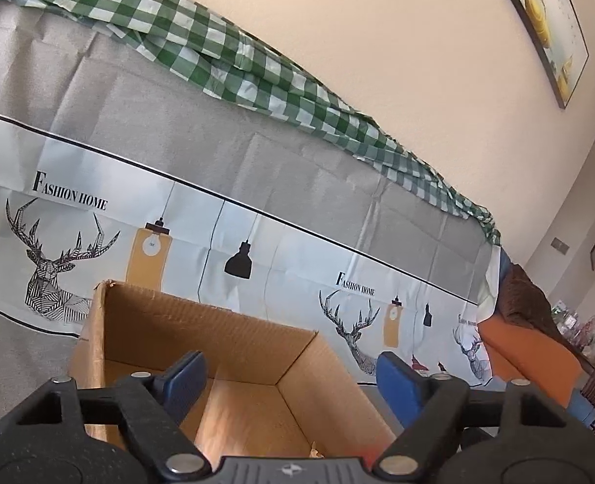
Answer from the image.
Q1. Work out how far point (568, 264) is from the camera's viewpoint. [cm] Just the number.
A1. 249.4

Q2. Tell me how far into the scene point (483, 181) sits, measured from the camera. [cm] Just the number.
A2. 119.6

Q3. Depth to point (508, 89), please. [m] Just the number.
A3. 1.082

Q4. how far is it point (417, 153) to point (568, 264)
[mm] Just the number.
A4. 2564

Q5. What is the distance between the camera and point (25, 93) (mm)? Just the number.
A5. 371

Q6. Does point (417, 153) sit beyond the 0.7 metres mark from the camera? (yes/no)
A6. Yes

